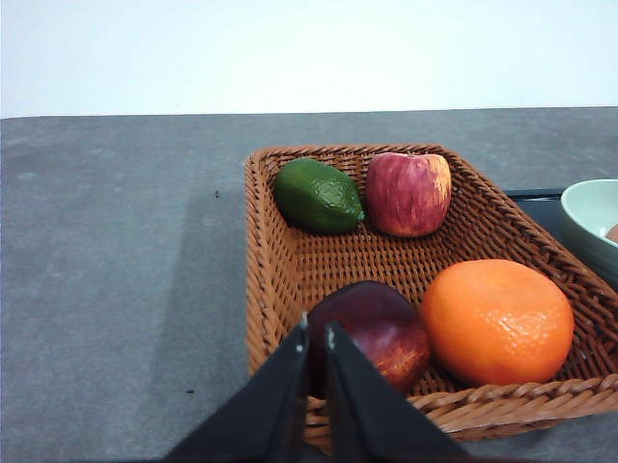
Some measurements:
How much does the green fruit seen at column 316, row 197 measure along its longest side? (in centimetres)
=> About 8.1 centimetres.
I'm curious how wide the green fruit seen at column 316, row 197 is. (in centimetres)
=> About 5.7 centimetres.
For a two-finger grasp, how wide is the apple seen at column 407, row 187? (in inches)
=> About 2.6 inches.
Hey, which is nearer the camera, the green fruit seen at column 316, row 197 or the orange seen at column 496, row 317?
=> The orange.
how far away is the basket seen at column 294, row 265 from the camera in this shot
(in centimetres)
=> About 33.4 centimetres.
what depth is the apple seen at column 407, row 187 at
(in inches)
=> About 13.3 inches.
